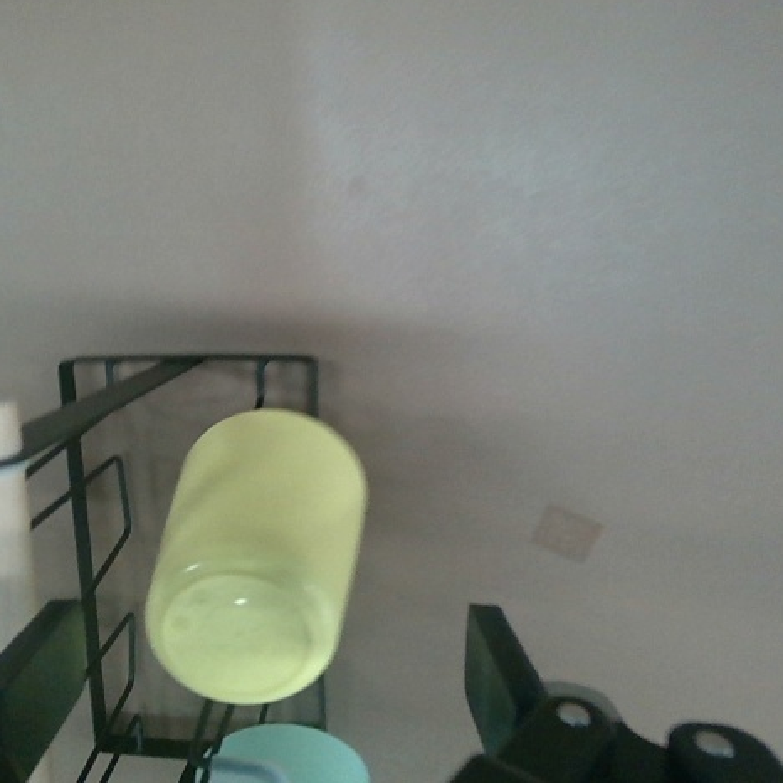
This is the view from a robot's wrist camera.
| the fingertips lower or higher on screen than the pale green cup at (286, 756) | higher |
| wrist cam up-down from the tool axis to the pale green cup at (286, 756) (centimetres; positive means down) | +12.0 |
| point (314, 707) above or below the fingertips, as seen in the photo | below |
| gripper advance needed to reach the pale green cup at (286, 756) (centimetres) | 10.9 |
